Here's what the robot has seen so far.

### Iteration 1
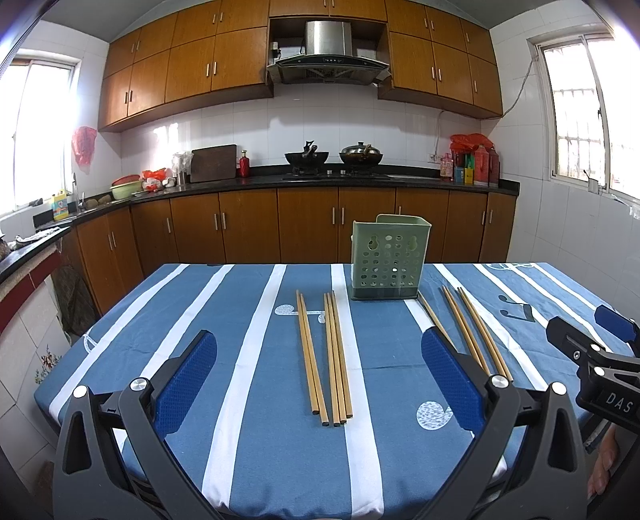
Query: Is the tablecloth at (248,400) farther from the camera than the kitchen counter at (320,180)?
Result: no
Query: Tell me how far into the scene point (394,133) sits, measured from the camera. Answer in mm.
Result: About 1871 mm from the camera.
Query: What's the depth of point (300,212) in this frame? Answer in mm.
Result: Depth: 1518 mm.
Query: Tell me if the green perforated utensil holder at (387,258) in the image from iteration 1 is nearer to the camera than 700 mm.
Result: yes

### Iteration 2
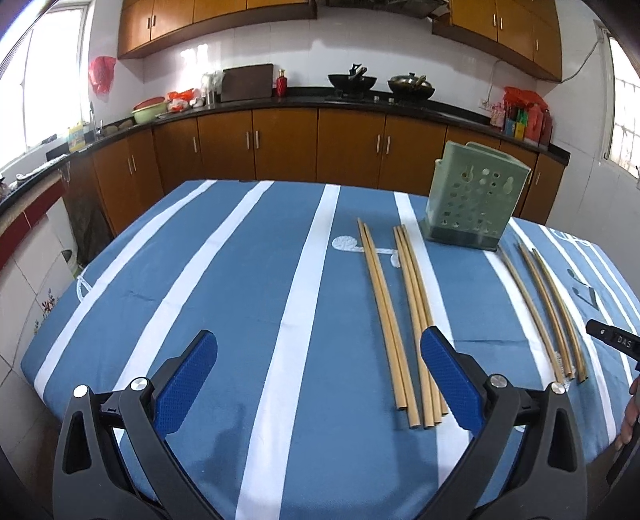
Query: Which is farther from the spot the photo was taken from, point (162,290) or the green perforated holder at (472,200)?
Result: My answer is the green perforated holder at (472,200).
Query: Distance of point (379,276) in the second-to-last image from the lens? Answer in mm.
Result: The depth is 421 mm.
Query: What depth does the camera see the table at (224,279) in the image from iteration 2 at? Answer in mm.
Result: Looks like 249 mm.

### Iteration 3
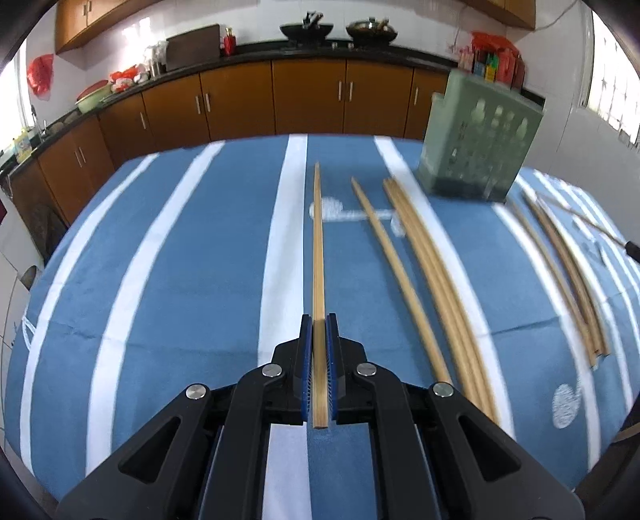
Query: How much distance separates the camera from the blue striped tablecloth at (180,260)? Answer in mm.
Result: Close to 182 mm.

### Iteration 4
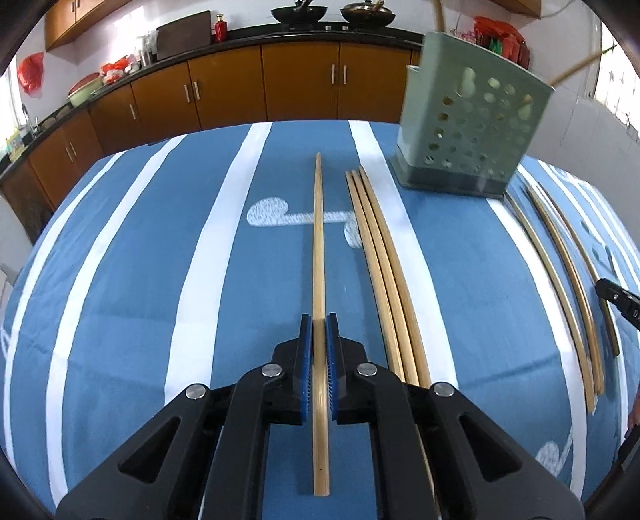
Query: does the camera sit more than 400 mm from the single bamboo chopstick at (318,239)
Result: no

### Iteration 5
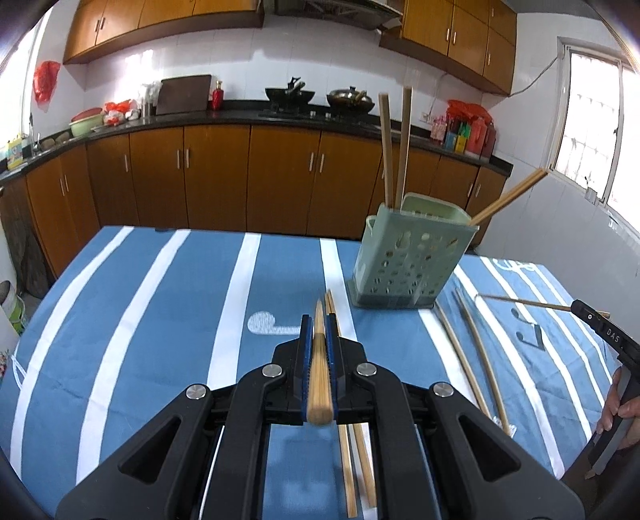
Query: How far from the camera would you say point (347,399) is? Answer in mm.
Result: It's 69 mm away.
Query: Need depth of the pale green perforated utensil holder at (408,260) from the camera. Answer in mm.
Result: Roughly 277 mm from the viewpoint.
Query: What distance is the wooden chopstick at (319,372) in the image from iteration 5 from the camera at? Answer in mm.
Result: The depth is 85 mm.

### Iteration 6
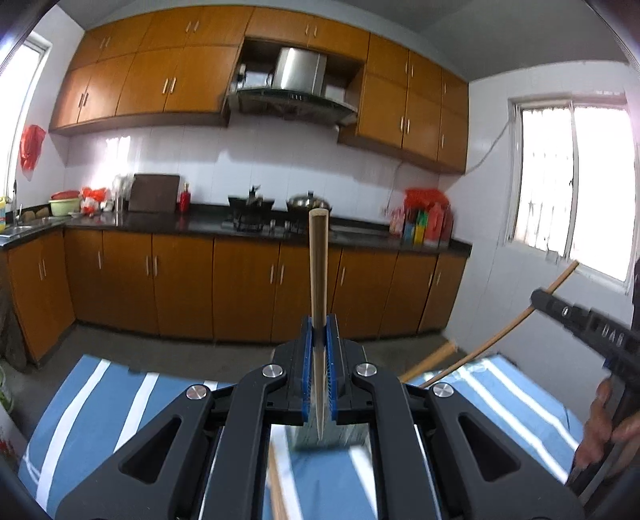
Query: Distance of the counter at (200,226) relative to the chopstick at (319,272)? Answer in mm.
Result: Close to 1421 mm.
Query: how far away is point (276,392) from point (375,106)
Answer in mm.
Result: Straight line: 1870 mm.
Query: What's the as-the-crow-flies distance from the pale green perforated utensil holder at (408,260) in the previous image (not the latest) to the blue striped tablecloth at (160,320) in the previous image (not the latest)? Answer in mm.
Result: Roughly 302 mm in a straight line.
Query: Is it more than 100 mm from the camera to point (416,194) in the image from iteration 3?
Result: yes
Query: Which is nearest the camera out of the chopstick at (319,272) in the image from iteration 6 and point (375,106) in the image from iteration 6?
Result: The chopstick at (319,272) in the image from iteration 6 is closest.
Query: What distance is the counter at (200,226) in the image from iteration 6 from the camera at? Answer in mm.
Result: It's about 1317 mm away.
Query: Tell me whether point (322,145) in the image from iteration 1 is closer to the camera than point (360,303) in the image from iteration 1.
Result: no
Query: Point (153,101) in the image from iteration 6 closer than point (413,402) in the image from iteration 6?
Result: no
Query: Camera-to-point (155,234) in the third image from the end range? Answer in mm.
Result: 171 mm.
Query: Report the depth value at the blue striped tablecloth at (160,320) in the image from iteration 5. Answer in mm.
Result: The camera is 241 mm from the blue striped tablecloth at (160,320) in the image from iteration 5.
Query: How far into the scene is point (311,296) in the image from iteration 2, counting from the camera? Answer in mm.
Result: Point (311,296) in the image from iteration 2 sits about 239 mm away.
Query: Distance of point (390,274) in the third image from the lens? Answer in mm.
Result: Estimated at 178 mm.
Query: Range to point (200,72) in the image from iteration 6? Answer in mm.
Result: Around 1105 mm.
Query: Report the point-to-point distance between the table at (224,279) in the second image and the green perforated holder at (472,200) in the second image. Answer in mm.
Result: Around 322 mm.
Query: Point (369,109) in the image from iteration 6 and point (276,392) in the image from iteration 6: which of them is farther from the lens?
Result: Point (369,109) in the image from iteration 6 is the farther one.
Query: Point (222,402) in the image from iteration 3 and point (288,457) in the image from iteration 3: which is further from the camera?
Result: Point (288,457) in the image from iteration 3, by depth.
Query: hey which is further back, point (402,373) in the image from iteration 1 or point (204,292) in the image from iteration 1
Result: Point (204,292) in the image from iteration 1 is deeper.
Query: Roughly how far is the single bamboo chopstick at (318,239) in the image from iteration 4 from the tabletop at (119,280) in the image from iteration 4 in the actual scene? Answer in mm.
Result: About 155 mm, straight-line.
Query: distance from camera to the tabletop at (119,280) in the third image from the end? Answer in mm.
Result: I'd estimate 142 mm.
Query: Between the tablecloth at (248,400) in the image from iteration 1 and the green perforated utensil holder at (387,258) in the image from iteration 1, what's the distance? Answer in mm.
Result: That's roughly 304 mm.
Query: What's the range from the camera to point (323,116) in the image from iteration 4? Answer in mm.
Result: 1173 mm, roughly.
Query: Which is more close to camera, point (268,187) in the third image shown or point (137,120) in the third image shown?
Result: Point (268,187) in the third image shown is nearer.
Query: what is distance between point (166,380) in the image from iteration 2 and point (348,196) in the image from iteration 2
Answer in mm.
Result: Roughly 405 mm.
